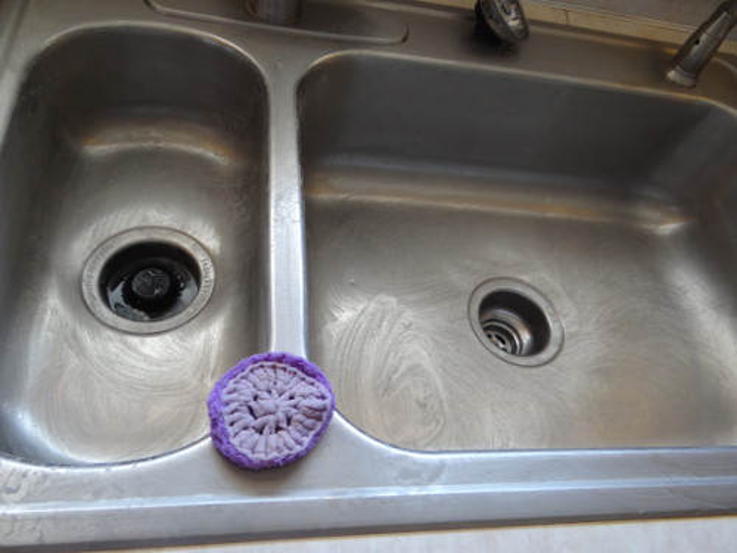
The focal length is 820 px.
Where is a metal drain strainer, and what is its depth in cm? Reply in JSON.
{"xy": [515, 322], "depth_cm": 83.4}
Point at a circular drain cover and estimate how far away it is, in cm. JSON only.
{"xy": [148, 280], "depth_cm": 73.4}
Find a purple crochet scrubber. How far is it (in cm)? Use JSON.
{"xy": [270, 410], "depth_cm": 55.5}
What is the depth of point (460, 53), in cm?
78.8
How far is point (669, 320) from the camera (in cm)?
84.8
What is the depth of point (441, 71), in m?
0.78
